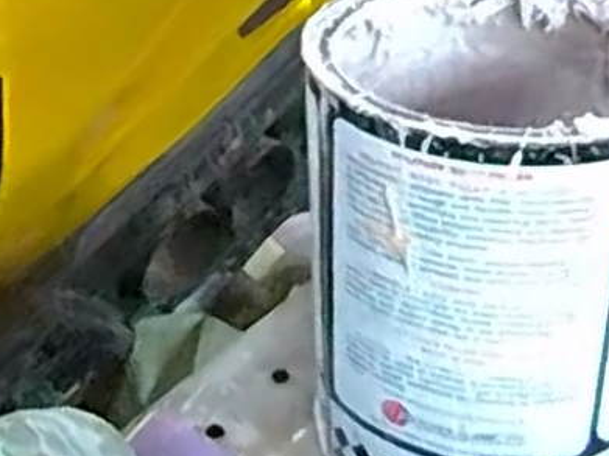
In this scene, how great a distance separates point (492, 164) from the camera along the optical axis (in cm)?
37.2

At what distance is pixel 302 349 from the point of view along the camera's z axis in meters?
0.587

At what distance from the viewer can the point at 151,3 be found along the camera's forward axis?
3.758ft

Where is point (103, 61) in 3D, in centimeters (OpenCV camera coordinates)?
(-21.5, -17.9, 113.1)

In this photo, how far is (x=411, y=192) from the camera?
1.288ft

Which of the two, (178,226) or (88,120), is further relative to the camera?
(178,226)

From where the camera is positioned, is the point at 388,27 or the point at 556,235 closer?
the point at 556,235

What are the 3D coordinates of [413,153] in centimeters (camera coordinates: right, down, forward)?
(3.9, -2.7, 38.3)

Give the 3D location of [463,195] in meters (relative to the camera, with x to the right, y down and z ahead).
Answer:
(0.057, -0.012, 0.383)

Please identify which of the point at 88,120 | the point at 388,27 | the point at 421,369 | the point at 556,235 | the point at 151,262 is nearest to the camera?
the point at 556,235

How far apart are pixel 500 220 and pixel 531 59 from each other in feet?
0.510

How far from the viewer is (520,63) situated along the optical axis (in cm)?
51.6

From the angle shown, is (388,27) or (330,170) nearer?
(330,170)

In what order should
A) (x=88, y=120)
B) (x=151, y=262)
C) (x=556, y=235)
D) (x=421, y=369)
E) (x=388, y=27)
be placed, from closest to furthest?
(x=556, y=235) < (x=421, y=369) < (x=388, y=27) < (x=88, y=120) < (x=151, y=262)

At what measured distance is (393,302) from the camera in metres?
0.426

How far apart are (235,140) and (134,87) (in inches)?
6.66

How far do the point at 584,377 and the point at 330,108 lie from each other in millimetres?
145

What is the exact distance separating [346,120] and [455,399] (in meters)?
0.124

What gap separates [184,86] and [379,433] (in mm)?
777

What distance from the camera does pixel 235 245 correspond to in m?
1.351

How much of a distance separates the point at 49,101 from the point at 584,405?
0.791m

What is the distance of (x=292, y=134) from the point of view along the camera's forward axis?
4.447 feet

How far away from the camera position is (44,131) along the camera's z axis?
3.610 feet
